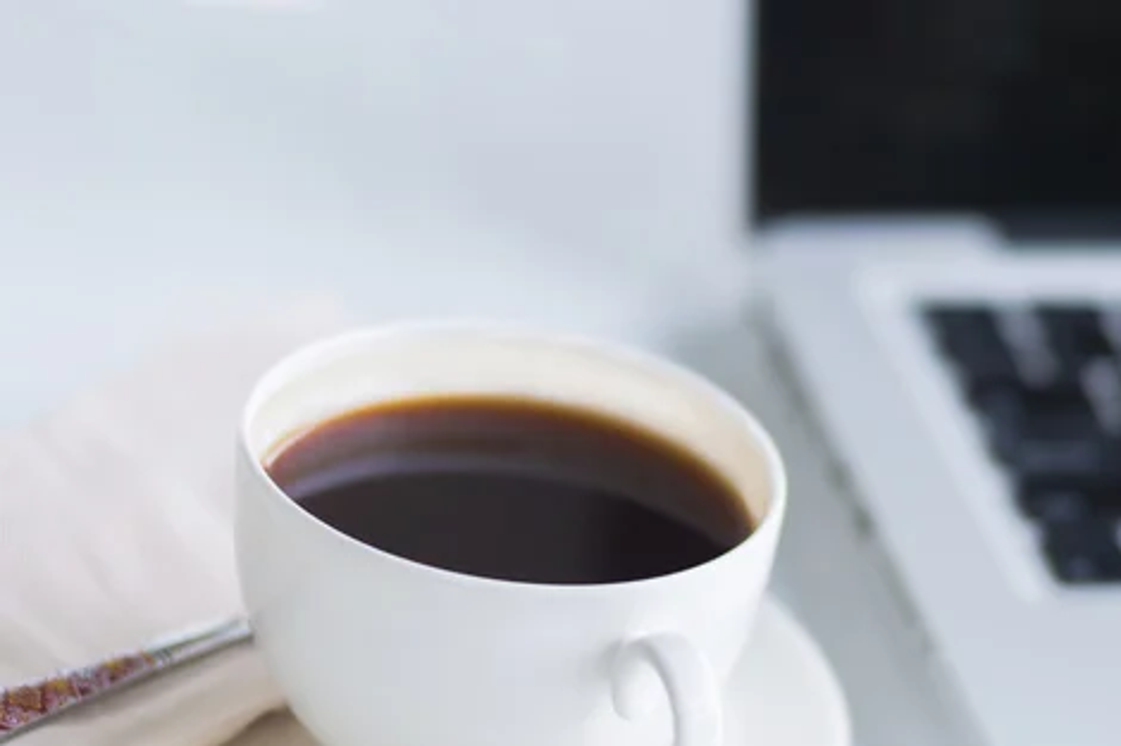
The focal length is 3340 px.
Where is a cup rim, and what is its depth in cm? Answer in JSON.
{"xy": [535, 339], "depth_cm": 57.7}
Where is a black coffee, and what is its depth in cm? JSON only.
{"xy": [511, 489], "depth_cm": 55.7}
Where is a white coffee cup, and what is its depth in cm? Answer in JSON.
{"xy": [480, 639], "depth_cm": 50.2}
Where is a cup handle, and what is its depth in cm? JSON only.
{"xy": [683, 718], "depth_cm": 50.6}
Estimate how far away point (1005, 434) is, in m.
0.67
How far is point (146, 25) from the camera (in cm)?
82.0
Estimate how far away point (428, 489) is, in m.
0.55
